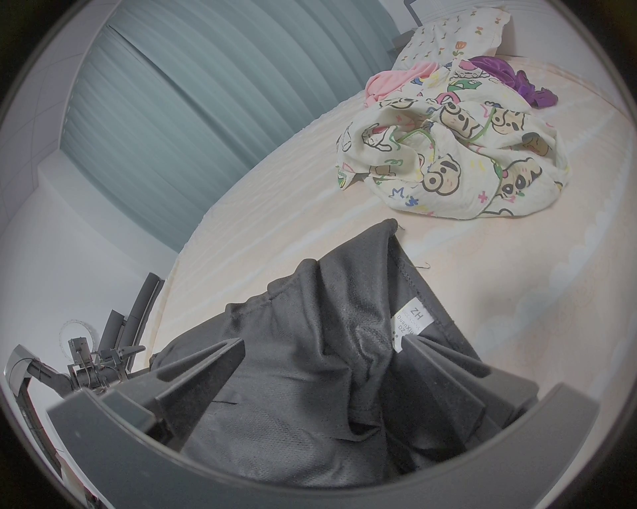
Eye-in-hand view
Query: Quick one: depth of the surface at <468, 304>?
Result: 3.2 in
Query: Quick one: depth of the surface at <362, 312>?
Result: 4.1 in
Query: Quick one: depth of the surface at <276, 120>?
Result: 42.9 in
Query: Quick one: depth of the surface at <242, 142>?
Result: 46.6 in
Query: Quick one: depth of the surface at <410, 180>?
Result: 6.3 in
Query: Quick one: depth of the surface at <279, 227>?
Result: 10.5 in
